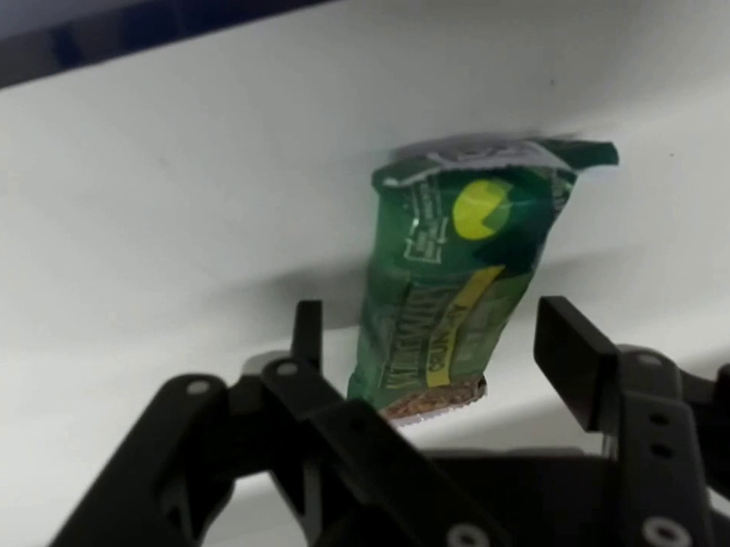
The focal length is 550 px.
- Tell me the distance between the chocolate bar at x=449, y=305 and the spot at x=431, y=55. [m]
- 0.065 m
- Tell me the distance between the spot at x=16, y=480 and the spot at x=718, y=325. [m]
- 0.299 m
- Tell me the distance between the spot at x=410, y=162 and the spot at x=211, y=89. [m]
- 0.049 m
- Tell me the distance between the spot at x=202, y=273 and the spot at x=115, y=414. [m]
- 0.073 m
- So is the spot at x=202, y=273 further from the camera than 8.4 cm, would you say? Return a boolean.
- true
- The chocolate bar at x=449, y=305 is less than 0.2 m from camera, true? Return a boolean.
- true
